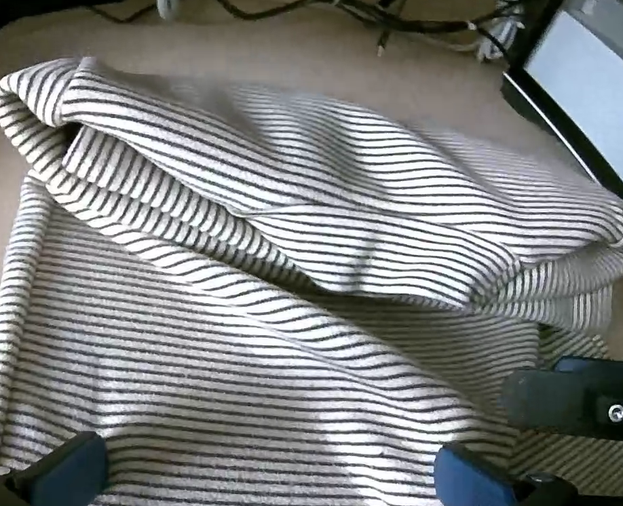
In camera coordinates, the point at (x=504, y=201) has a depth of 206 mm.
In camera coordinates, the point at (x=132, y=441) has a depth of 139 mm.
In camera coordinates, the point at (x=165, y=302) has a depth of 172 mm.
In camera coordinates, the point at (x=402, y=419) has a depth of 157 mm.
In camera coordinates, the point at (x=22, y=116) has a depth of 150 mm.
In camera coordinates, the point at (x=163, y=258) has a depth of 175 mm.
